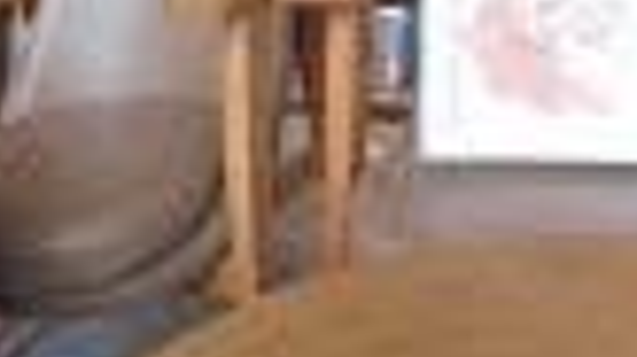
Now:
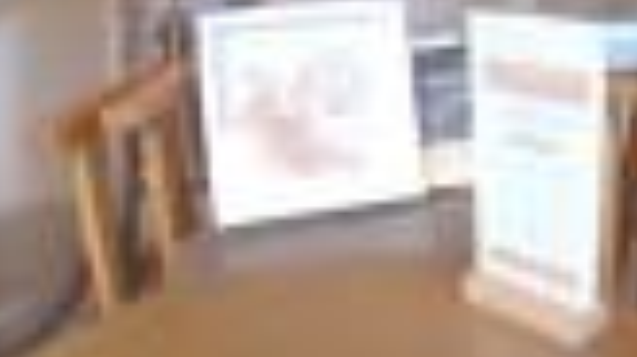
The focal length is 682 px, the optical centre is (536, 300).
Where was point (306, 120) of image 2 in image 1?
[552, 42]
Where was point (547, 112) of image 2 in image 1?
out of view
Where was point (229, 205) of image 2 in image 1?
[441, 132]
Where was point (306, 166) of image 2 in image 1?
[546, 100]
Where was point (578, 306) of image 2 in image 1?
out of view
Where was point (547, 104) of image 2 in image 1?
out of view
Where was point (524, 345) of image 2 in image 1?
out of view
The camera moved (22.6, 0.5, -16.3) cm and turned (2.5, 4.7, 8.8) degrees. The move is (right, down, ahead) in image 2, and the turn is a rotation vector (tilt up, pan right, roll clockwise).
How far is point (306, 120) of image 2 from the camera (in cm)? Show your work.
Match in image 1: (552, 42)
Lens distortion: too large to triangulate
Depth ≈ 84.1 cm
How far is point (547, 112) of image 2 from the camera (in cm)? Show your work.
Match in image 1: out of view, so can't triangulate
Depth ≈ 41.5 cm
